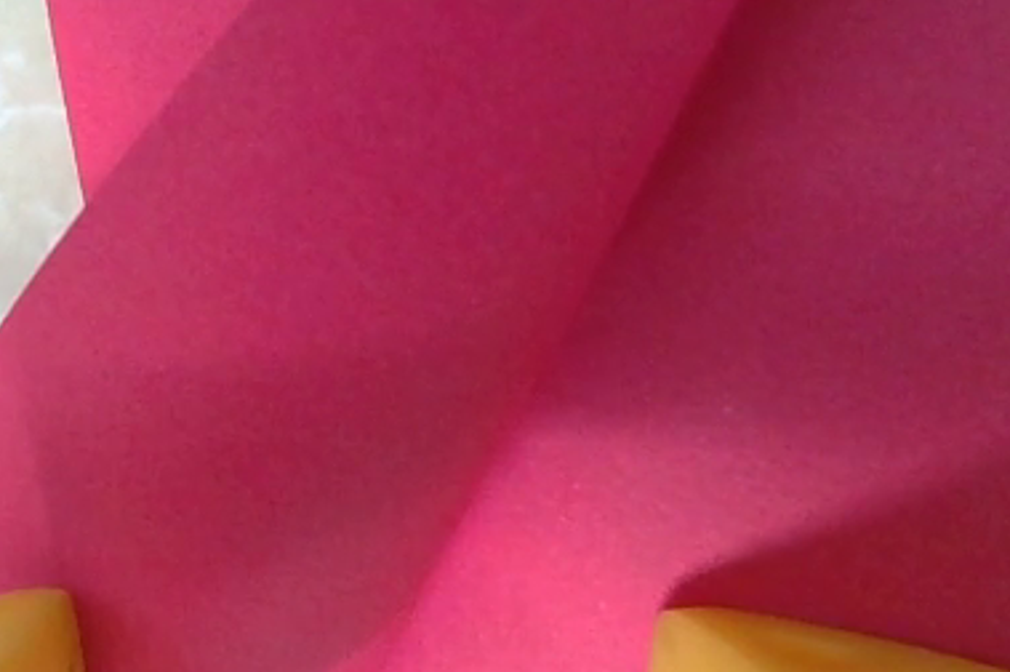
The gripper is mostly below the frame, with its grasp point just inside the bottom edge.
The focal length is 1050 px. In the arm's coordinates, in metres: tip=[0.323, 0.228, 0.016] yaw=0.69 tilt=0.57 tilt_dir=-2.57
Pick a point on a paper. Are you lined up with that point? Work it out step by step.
Paper: at (883, 377)
Going straight down, the gripper lands at: (405, 615)
Error right in the image: about 0.034 m
Error up in the image: about 0.033 m
Image right, in the arm's axes = (cos(yaw), sin(yaw)) = (cos(0.69), sin(0.69)) = (0.771, 0.637)
Image up, in the arm's axes = (-sin(yaw), cos(yaw)) = (-0.637, 0.771)
Move = error right * image right + error up * image up = 0.034 * (0.771, 0.637) + 0.033 * (-0.637, 0.771) = (0.005, 0.047) m
New position = tip + move = (0.323, 0.228) + (0.005, 0.047) = (0.328, 0.275) m
Distance to move = sqrt(0.005^2 + 0.047^2) = 0.047 m
Lined up (within 0.02 m)? 0.047 >= 0.02, so no
